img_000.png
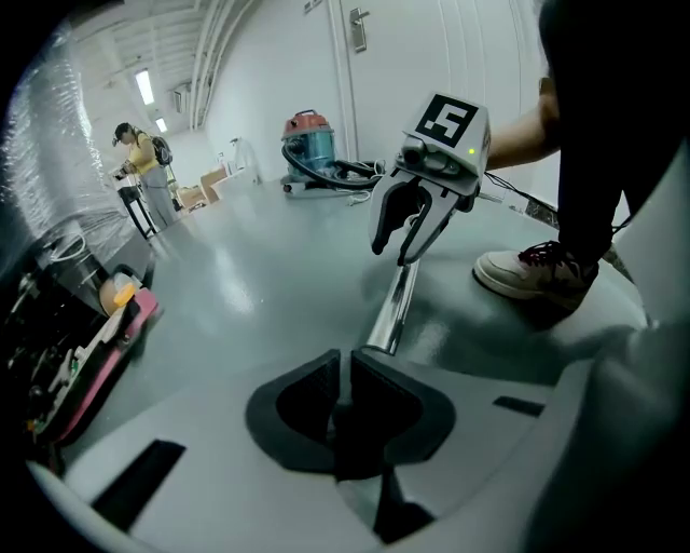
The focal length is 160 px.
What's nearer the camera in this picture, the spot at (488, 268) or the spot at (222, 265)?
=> spot at (488, 268)
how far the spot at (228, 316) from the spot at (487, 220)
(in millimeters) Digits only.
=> 819
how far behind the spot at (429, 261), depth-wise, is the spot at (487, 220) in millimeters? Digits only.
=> 138
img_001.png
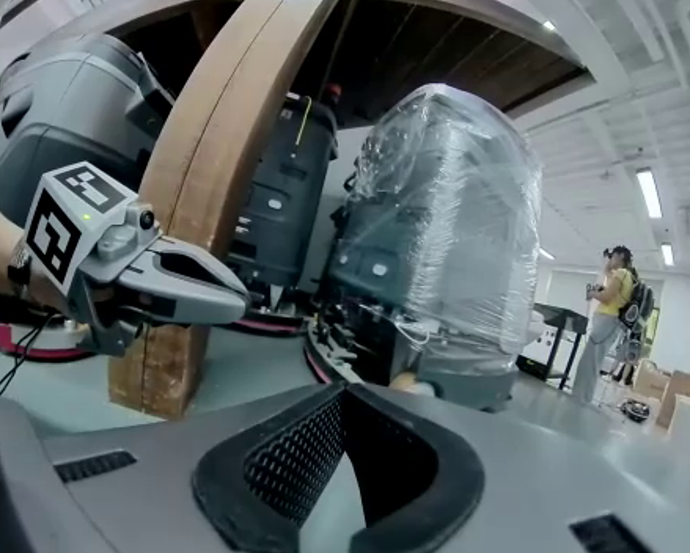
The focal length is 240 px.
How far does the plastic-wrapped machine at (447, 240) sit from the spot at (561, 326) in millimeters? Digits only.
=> 1656
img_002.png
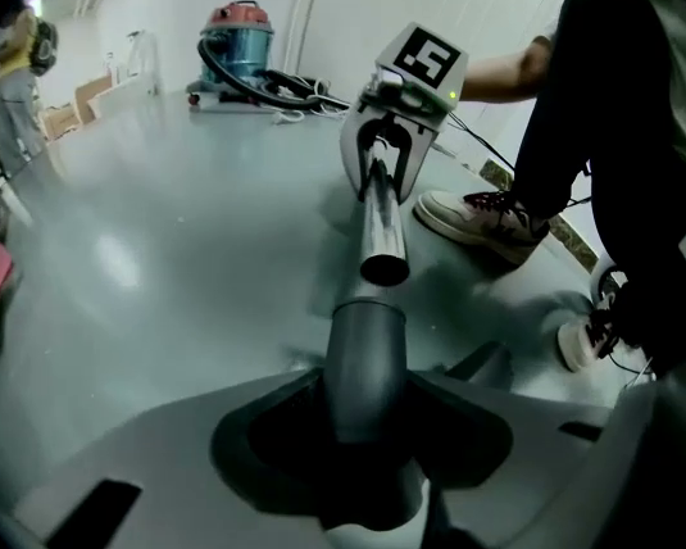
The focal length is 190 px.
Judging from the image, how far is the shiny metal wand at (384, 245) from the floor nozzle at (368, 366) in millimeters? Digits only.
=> 80
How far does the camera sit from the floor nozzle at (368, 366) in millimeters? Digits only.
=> 79
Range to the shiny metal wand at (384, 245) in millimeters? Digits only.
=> 129
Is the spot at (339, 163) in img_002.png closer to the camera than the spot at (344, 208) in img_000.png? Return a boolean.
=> True
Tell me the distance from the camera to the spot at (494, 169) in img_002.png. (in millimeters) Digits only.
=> 666
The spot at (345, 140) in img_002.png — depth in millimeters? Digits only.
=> 190
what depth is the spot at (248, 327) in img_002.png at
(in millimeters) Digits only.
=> 161
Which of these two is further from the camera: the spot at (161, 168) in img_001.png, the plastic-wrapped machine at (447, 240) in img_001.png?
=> plastic-wrapped machine at (447, 240) in img_001.png
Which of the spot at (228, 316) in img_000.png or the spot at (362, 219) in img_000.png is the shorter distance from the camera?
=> spot at (228, 316) in img_000.png
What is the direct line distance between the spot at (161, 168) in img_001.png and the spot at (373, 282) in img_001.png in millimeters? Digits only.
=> 589
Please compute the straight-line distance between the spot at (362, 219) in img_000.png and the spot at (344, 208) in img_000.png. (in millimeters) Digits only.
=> 130
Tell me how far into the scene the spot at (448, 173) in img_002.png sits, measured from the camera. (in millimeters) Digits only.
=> 579
